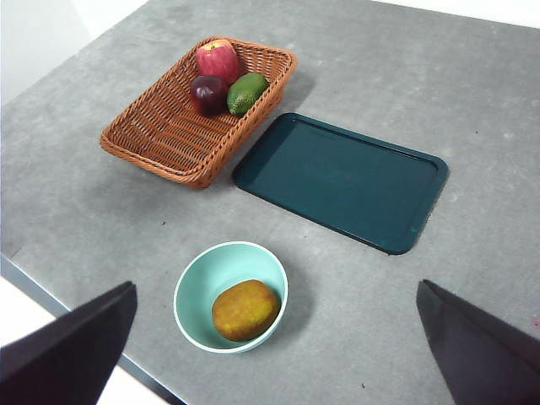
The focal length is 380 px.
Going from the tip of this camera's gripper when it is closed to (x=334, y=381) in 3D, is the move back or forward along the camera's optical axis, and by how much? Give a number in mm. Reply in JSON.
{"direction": "forward", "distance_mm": 260}

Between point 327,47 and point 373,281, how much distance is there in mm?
468

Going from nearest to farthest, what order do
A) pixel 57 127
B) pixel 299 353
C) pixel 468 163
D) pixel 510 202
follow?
pixel 299 353
pixel 510 202
pixel 468 163
pixel 57 127

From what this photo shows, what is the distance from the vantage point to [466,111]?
0.57m

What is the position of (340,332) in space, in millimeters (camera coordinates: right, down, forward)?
(68, 142, 410)

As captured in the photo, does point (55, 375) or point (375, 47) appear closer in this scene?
point (55, 375)

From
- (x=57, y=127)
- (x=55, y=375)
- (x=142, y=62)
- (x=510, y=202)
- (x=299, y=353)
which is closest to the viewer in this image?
(x=55, y=375)

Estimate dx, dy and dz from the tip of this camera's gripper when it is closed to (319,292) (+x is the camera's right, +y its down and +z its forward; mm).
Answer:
(48, 76, 317)

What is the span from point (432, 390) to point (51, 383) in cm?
37.4

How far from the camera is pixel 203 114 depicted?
616 millimetres

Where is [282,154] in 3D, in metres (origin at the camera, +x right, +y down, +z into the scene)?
(0.008, -0.070, 0.566)

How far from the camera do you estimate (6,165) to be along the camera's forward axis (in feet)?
2.10

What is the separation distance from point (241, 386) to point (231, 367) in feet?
0.07

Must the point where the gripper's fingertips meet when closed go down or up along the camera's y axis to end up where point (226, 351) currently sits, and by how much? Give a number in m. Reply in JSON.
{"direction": "down", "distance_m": 0.114}

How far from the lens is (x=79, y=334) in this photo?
0.305 ft

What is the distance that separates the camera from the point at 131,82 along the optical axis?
0.73 meters

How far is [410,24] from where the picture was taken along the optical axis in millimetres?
718

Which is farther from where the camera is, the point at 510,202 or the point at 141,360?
the point at 510,202

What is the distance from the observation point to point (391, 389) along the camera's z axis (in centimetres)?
37.2

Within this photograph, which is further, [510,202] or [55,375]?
[510,202]

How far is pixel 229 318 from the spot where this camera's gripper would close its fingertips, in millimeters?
285

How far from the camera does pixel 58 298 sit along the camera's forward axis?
0.48 m

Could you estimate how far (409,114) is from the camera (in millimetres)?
584

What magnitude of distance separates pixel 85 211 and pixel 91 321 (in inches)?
20.31

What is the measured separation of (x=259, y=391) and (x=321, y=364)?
2.70 inches

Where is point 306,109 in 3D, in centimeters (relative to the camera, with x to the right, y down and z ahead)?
(4.9, -15.1, 62.2)

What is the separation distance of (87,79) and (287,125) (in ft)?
1.43
